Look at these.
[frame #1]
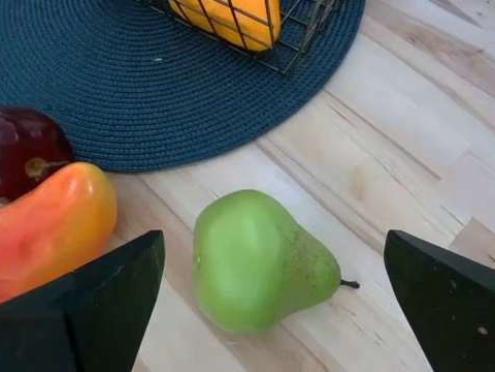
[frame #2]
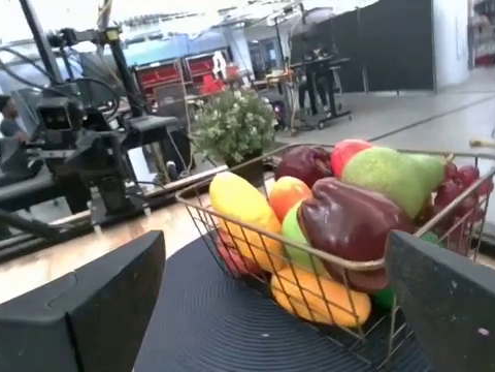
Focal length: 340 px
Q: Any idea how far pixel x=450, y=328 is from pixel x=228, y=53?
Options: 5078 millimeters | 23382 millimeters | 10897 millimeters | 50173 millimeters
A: 5078 millimeters
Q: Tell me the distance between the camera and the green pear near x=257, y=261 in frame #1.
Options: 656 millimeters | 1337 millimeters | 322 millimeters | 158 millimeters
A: 158 millimeters
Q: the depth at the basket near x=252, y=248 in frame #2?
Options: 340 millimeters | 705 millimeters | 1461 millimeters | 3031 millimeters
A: 340 millimeters
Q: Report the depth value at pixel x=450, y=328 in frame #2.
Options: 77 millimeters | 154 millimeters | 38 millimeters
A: 77 millimeters
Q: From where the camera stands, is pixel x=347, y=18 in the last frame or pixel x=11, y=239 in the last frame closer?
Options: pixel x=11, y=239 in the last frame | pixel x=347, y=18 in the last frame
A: pixel x=11, y=239 in the last frame
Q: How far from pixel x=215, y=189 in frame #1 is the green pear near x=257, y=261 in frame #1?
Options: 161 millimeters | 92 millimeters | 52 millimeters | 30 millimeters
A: 92 millimeters
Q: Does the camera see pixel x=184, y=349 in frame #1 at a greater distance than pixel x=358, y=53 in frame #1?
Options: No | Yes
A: No
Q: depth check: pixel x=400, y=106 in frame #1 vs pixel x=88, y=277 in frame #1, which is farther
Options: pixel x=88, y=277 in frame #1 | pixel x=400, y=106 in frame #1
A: pixel x=400, y=106 in frame #1
